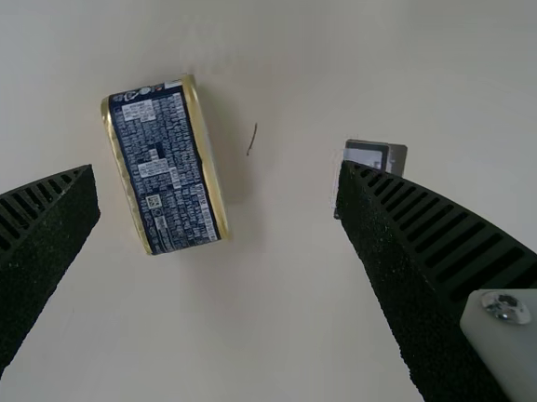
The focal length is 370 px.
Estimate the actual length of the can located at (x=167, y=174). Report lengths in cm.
9.1 cm
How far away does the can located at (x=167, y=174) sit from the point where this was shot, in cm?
19.4 cm
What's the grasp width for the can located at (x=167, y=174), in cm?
4.8 cm
